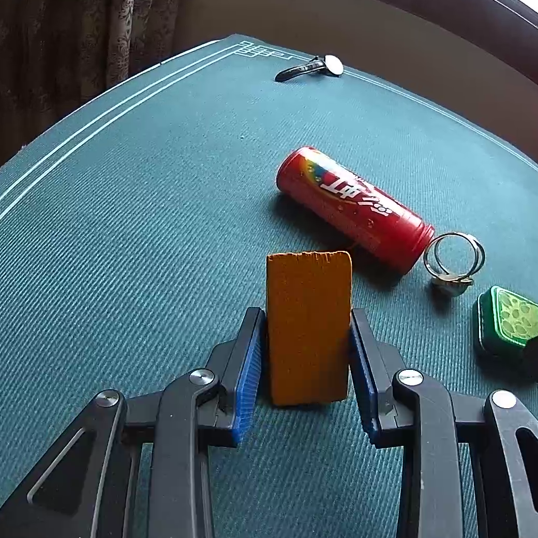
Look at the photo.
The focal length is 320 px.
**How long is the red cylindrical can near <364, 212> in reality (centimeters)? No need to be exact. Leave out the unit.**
9

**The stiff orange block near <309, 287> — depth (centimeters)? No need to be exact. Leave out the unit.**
11

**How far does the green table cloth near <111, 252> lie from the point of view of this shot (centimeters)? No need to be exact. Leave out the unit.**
13

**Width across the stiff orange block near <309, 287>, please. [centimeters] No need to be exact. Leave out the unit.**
3

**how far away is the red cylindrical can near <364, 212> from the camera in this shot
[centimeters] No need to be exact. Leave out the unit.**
16

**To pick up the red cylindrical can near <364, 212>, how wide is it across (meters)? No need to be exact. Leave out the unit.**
0.03

